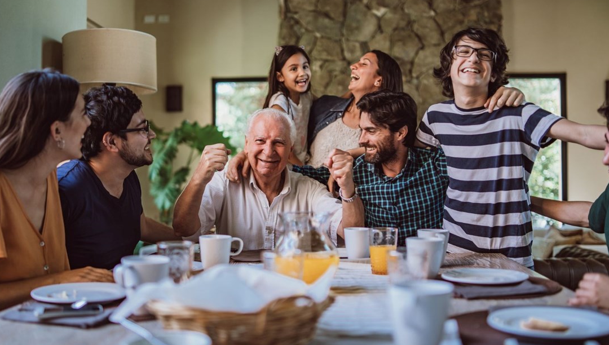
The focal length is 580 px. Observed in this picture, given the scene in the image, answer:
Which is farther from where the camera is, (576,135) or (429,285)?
(576,135)

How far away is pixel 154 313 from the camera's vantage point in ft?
2.97

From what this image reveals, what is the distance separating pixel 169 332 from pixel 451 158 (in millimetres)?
1492

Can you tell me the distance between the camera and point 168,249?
110cm

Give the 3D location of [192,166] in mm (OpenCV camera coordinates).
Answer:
(-1200, -63, 6198)

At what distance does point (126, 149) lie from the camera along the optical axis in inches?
78.7

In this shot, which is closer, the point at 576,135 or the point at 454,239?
the point at 576,135

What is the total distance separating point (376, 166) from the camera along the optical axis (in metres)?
2.31

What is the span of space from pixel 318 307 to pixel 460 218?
124 cm

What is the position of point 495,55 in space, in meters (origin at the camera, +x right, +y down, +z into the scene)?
(0.70, -0.43, 2.12)

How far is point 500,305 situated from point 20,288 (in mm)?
1073

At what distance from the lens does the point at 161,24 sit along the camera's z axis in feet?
20.7

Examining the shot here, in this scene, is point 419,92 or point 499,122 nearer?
point 499,122

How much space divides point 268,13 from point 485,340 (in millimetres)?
5688

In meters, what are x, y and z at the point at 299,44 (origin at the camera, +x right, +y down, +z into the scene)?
(-0.05, -1.32, 5.97)

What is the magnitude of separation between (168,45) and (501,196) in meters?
5.00

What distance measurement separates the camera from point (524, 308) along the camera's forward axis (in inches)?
39.7

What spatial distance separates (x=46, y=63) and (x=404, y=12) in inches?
149

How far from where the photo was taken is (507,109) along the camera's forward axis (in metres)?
2.02

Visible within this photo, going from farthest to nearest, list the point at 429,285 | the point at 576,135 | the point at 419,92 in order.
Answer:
the point at 419,92 → the point at 576,135 → the point at 429,285

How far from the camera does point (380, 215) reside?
7.28 ft

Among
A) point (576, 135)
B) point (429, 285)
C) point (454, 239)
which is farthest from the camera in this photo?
point (454, 239)

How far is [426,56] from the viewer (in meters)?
5.93
